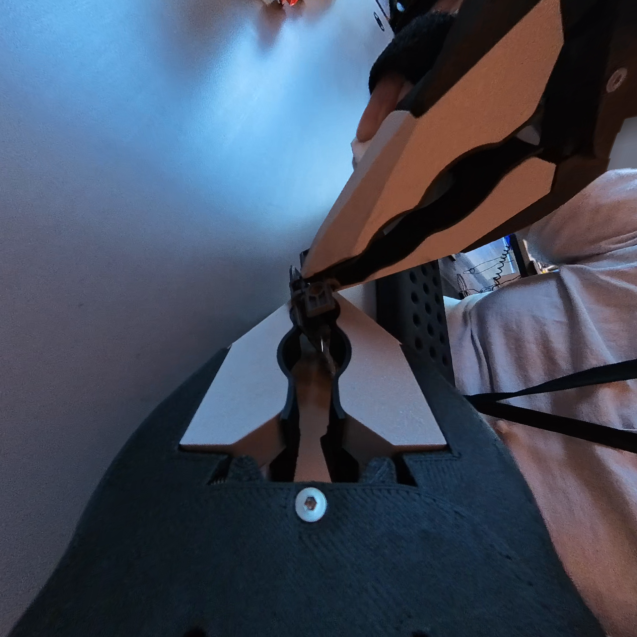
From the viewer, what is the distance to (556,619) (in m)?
0.038

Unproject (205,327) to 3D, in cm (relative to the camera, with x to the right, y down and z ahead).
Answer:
(-5.1, 0.4, 12.1)

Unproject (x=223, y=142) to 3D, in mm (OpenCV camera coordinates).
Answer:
(-57, -105, 158)

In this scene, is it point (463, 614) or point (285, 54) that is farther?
point (285, 54)

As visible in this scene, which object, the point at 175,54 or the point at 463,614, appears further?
the point at 175,54

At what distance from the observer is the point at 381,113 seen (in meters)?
0.104

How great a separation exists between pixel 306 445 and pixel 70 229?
13.7 cm

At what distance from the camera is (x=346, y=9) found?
390 mm

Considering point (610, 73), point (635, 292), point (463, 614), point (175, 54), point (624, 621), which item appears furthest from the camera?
point (635, 292)

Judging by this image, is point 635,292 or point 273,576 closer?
point 273,576

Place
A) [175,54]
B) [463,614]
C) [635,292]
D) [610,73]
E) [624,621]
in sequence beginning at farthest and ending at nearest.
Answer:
[635,292], [624,621], [175,54], [610,73], [463,614]

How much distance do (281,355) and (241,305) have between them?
5.6 cm

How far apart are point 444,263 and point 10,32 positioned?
244.4cm

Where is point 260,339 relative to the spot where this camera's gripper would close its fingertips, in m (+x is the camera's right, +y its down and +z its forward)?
(-0.021, 0.022, -0.054)

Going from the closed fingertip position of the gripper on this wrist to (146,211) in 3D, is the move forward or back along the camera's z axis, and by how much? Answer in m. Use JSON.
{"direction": "back", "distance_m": 0.036}

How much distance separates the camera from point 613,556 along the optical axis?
0.654 ft

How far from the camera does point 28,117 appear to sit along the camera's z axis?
0.316 ft

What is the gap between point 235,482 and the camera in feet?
0.175

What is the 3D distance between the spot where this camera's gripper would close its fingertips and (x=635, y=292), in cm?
31.1

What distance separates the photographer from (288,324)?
10.7cm

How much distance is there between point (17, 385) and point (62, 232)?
0.172 ft

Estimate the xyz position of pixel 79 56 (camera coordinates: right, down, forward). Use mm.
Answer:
(-102, -112, 115)

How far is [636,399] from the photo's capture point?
0.739ft

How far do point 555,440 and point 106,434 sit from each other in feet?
1.080

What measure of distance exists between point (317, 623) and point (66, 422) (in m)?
0.090

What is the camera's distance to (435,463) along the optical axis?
0.060 meters

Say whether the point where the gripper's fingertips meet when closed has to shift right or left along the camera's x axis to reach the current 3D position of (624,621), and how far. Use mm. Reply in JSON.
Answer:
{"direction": "right", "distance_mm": 225}
